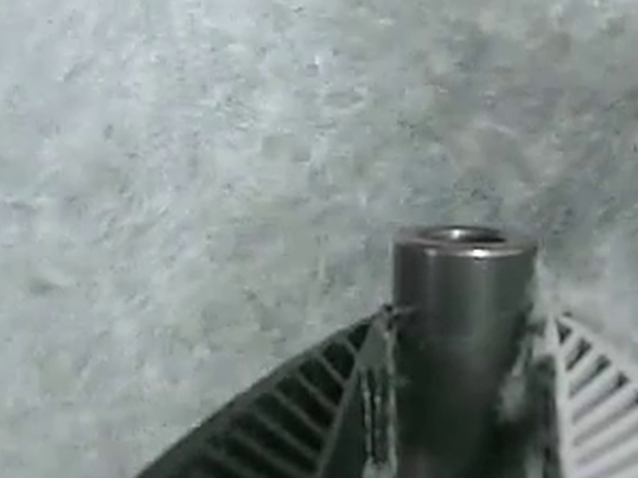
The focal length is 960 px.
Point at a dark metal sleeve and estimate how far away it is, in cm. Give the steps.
Pixel: (461, 278)
Endpoints: (396, 374), (524, 376)
Apparent span = √((524 − 396)² + (376 − 374)²) = 128 px
Real span ≈ 1.7 cm
Depth = focal length × real span ÷ apparent span = 960 × 1.7 ÷ 128 = 12.8 cm
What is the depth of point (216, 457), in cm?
10.1
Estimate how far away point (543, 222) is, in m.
0.231
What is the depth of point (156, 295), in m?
0.260
